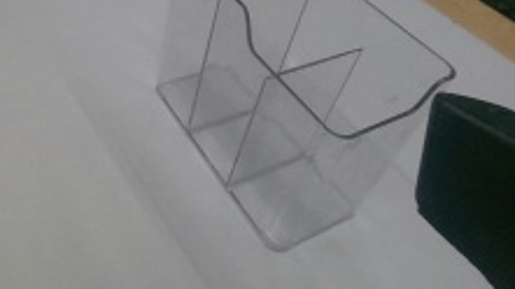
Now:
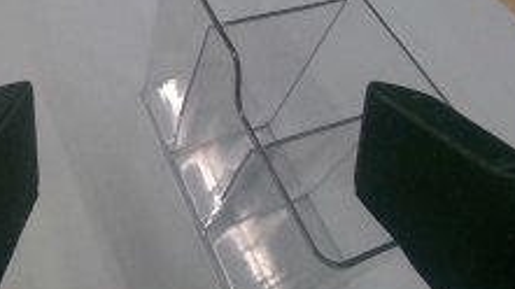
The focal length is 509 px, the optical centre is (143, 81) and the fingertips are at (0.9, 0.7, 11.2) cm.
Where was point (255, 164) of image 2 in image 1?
[272, 86]
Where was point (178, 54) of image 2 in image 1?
[191, 36]
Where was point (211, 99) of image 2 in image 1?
[225, 58]
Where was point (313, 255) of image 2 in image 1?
[328, 135]
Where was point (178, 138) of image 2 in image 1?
[194, 115]
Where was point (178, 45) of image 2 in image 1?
[190, 28]
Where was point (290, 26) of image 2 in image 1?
out of view
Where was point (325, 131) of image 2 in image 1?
[328, 61]
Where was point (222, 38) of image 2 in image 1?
out of view
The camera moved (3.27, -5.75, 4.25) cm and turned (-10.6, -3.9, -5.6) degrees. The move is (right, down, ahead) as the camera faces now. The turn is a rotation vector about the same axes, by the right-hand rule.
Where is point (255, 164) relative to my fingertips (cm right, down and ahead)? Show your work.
In image 1: (272, 86)
Lens distortion: small
With the camera's turn undone = (272, 86) rotated by (10.6, 3.9, 5.6) degrees = (315, 5)
Parallax in y = 5 - 164 = -159 px
Pixels from centre = 5 - 81 = -76 px
Depth = (focal length * move down - pixels from centre * move ahead) / parallax = (509 * (-5.75) - (-76) * 4.25) / (-159) = (-2926.75 - (-323)) / (-159) = -2603.75 / (-159) = 16.4 cm
Right of the camera = (x - centre x) * depth / focal length = (255 - 143) * 16.4 / 509 = 3.6 cm
Down from the camera = (y - centre y) * depth / focal length = (164 - 81) * 16.4 / 509 = 2.7 cm
From the fingertips = (right, down, depth) - fingertips = (3.6, 2.7, 16.4) - (0.9, 0.7, 11.2) = (2.7, 2.0, 5.2) cm
Would closing now pinch that exact spot? no
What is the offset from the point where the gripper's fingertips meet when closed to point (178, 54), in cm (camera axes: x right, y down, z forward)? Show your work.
In image 1: (191, 36)
Lens distortion: small
With the camera's turn undone = (191, 36) rotated by (10.6, 3.9, 5.6) degrees = (238, -55)
Parallax in y = -55 - 54 = -109 px
Pixels from centre = -55 - 81 = -136 px
Depth = (focal length * move down - pixels from centre * move ahead) / parallax = (509 * (-5.75) - (-136) * 4.25) / (-109) = (-2926.75 - (-578)) / (-109) = -2348.75 / (-109) = 21.5 cm
Right of the camera = (x - centre x) * depth / focal length = (178 - 143) * 21.5 / 509 = 1.5 cm
Down from the camera = (y - centre y) * depth / focal length = (54 - 81) * 21.5 / 509 = -1.1 cm
From the fingertips = (right, down, depth) - fingertips = (1.5, -1.1, 21.5) - (0.9, 0.7, 11.2) = (0.6, -1.8, 10.3) cm
Would closing now pinch that exact spot? no
